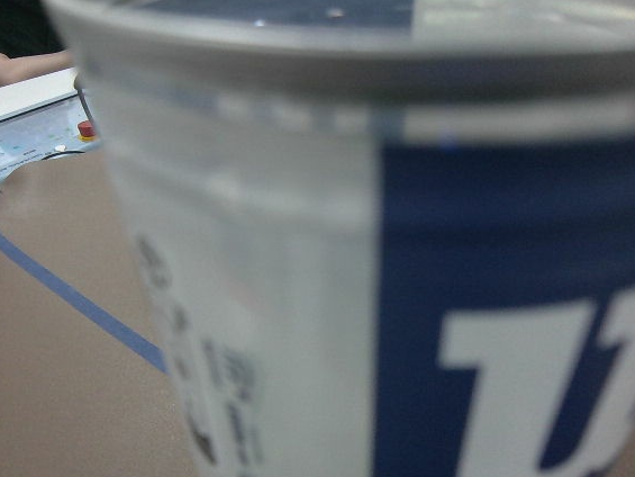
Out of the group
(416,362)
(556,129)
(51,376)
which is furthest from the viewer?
(51,376)

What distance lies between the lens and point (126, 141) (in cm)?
19.6

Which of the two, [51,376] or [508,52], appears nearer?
[508,52]

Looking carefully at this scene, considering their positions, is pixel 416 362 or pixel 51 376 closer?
pixel 416 362

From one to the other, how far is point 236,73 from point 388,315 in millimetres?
87

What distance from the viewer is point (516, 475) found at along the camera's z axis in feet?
0.485

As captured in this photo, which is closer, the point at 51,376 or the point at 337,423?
the point at 337,423

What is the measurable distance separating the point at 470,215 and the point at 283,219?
0.161ft

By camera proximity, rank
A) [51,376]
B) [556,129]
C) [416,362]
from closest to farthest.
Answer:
[416,362] < [556,129] < [51,376]

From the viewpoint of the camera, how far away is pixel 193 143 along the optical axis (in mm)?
166

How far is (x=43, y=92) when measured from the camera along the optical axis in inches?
40.08

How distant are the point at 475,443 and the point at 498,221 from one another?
6.0 cm

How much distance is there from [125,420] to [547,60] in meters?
0.246

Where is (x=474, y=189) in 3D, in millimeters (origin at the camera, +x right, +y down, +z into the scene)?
(42, -13, 139)

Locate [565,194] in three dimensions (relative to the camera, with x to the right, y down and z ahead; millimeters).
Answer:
(70, -13, 148)

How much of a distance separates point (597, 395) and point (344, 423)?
8.7cm

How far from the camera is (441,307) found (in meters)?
0.132

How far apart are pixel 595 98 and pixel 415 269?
0.304 ft

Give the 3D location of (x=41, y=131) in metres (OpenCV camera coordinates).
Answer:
(-0.419, -0.163, 0.796)

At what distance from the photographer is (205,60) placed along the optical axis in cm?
16.6

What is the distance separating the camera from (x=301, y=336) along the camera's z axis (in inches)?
5.30

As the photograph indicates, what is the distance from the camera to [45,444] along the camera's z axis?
0.251 m

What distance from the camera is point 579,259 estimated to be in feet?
0.493
